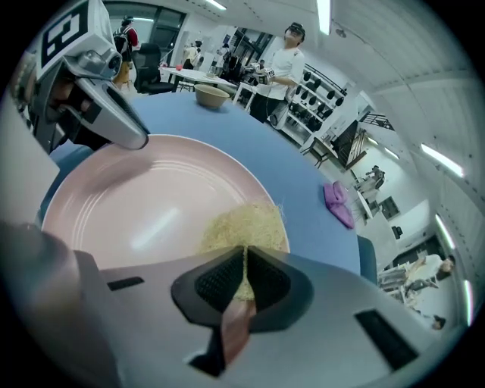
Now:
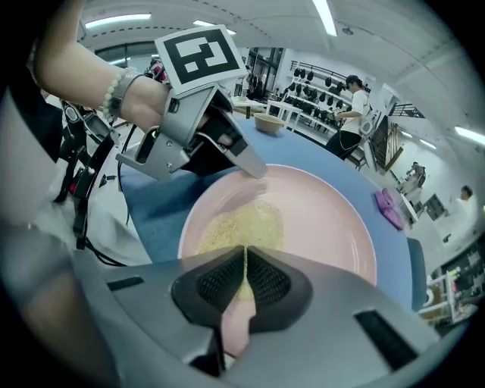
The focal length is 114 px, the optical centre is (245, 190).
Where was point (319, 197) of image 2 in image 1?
[228, 181]
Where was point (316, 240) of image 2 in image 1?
[202, 238]
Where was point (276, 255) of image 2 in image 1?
on the gripper
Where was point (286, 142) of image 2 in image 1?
[229, 119]
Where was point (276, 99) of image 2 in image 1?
[251, 84]
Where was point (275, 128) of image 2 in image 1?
[218, 102]
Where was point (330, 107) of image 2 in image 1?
[303, 101]
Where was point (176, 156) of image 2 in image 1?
moved
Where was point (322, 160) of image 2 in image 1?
[264, 142]
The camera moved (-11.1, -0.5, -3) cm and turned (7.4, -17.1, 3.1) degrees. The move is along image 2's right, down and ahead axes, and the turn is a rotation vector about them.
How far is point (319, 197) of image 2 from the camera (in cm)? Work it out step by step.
Match in image 1: (228, 181)
Lens distortion: too large to triangulate
Estimated depth ≈ 18.6 cm
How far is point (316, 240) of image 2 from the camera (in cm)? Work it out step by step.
Match in image 1: (202, 238)
Lens distortion: too large to triangulate
Estimated depth ≈ 14.2 cm
